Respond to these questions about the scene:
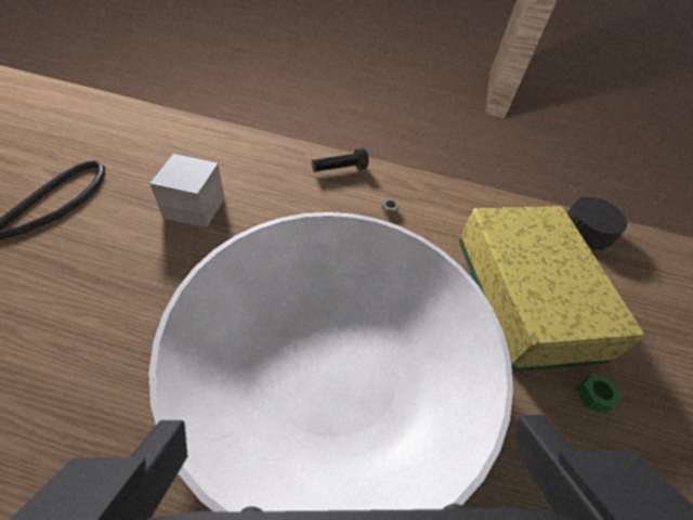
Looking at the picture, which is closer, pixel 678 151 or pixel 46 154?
pixel 46 154

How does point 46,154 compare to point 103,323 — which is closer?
point 103,323

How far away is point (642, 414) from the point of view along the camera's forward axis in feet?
0.81

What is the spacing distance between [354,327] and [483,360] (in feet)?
0.27

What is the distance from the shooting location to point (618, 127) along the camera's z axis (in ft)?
5.58

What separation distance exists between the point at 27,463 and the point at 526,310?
0.925 feet

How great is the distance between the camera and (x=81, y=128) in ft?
1.21

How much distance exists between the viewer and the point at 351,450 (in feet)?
0.70

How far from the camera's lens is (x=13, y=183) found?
1.045ft

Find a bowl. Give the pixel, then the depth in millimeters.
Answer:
(332, 369), 242 millimeters

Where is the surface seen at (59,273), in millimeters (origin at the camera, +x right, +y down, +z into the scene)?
(-195, 9, 271)

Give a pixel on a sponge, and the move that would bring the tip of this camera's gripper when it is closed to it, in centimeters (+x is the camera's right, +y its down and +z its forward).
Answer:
(546, 288), offset (12.5, -3.7, 12.9)

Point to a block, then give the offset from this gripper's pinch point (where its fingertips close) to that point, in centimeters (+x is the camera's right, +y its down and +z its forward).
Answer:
(188,190), offset (-11.3, -10.4, 15.8)

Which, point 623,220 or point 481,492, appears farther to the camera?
point 623,220

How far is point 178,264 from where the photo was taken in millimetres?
284

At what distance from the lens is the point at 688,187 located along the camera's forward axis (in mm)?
1473

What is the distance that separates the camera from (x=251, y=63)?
1756mm

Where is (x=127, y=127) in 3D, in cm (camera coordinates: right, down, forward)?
(-20.7, -12.5, 37.6)

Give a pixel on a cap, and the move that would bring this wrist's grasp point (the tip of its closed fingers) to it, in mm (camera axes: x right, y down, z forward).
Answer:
(597, 221), offset (202, -86, 200)

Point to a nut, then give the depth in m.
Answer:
(604, 390), 0.249 m

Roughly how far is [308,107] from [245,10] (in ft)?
3.16

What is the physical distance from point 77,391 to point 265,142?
0.835ft

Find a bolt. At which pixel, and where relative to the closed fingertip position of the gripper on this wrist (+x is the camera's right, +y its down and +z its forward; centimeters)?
(342, 161), offset (-0.5, -14.2, 23.0)
